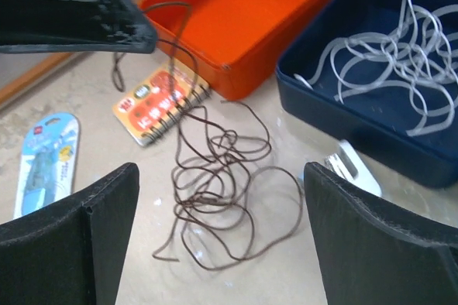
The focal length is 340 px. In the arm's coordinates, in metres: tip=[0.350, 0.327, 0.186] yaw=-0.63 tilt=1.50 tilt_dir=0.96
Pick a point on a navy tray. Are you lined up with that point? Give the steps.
Navy tray: pixel (433, 157)
Going straight down, the gripper lands at: (272, 261)
Offset right in the image ~ 0.134 m
Offset up in the image ~ 0.056 m
Image right, in the arm's axes = (cos(yaw), sin(yaw)) = (cos(-0.63), sin(-0.63)) = (0.808, -0.589)
Image up, in the arm's axes = (-sin(yaw), cos(yaw)) = (0.589, 0.808)
Move = offset right * image right + offset up * image up = 0.134 * (0.808, -0.589) + 0.056 * (0.589, 0.808) = (0.141, -0.034) m
New position = tip + move = (0.350, 0.327) + (0.141, -0.034) = (0.491, 0.293) m
Length of the move = sqrt(0.141**2 + (-0.034)**2) = 0.145 m
Lined up (within 0.02 m)? 0.145 >= 0.02, so no
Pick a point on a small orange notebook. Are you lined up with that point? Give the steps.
Small orange notebook: pixel (146, 111)
Going straight down, the gripper lands at: (272, 261)
Offset right in the image ~ -0.133 m
Offset up in the image ~ 0.175 m
Image right, in the arm's axes = (cos(yaw), sin(yaw)) = (cos(-0.63), sin(-0.63)) = (0.808, -0.589)
Image up, in the arm's axes = (-sin(yaw), cos(yaw)) = (0.589, 0.808)
Move = offset right * image right + offset up * image up = -0.133 * (0.808, -0.589) + 0.175 * (0.589, 0.808) = (-0.004, 0.220) m
New position = tip + move = (0.350, 0.327) + (-0.004, 0.220) = (0.346, 0.547) m
Length of the move = sqrt((-0.004)**2 + 0.220**2) = 0.220 m
Lined up (within 0.02 m)? 0.220 >= 0.02, so no
